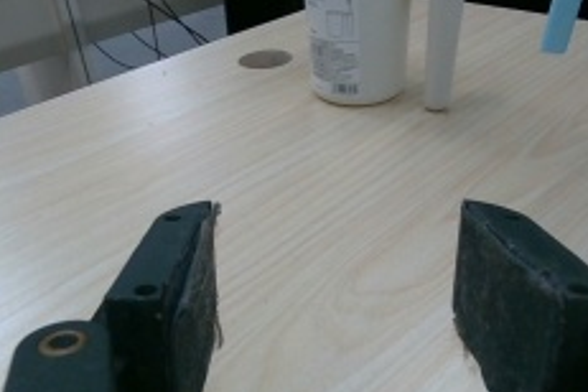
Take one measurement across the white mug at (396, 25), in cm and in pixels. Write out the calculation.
Physical span ~ 9.9 cm
Opposite edges: (308, 20), (458, 29)
Span in the image = sqrt((458 - 308)**2 + (29 - 20)**2) = 150 px
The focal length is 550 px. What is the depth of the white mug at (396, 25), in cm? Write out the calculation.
Depth = focal length * physical span / span in the image = 550 * 9.9 / 150 = 36.3 cm
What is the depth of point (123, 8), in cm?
159.5
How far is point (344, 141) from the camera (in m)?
0.359
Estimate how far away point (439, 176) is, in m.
0.317
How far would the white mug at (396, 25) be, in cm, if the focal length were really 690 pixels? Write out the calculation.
Depth = focal length * physical span / span in the image = 690 * 9.9 / 150 = 45.5 cm
